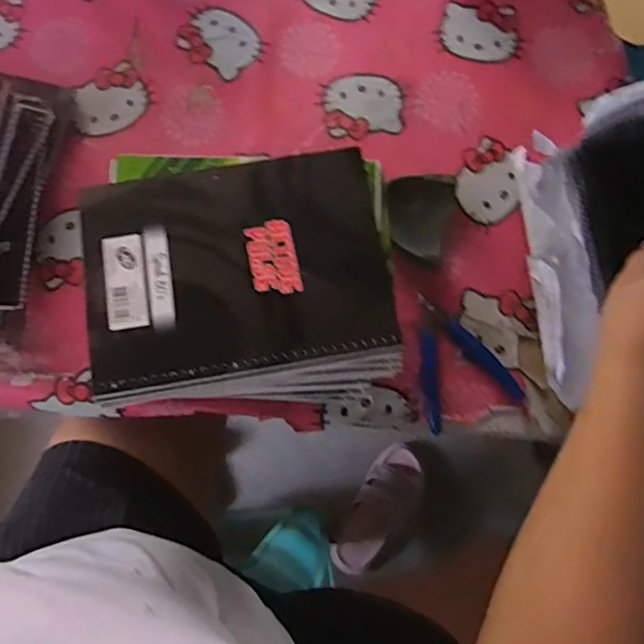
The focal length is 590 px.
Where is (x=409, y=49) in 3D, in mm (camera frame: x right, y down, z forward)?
(89, -279, 609)

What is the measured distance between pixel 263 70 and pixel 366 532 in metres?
0.855

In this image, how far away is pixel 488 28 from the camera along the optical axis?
24.28 inches

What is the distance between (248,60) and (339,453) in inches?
32.92

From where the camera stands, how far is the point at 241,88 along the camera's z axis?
0.594 metres

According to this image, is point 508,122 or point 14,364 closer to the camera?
point 14,364

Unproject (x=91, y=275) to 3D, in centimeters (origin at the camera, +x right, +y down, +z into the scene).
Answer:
(-15.3, -3.1, 38.9)

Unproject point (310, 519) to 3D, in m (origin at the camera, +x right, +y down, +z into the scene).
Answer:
(-0.023, 0.390, 1.154)

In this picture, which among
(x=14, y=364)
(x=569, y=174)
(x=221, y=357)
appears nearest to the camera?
(x=221, y=357)

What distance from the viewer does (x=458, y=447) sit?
113.5cm

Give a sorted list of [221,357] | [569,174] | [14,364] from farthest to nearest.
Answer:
[569,174] → [14,364] → [221,357]

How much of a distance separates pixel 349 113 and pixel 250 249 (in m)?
0.265

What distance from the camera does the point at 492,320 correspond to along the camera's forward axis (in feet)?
1.772

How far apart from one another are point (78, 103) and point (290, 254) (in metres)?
0.333

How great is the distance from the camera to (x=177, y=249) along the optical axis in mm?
394

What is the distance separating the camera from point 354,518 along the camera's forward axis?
1.151m

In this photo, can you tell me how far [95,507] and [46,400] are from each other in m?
0.107

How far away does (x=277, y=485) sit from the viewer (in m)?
1.225

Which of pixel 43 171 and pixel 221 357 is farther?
pixel 43 171

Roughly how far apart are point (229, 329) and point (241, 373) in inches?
1.16

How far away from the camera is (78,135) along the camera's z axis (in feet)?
1.866

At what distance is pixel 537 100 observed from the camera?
0.596 m

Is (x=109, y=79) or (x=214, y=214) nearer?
(x=214, y=214)
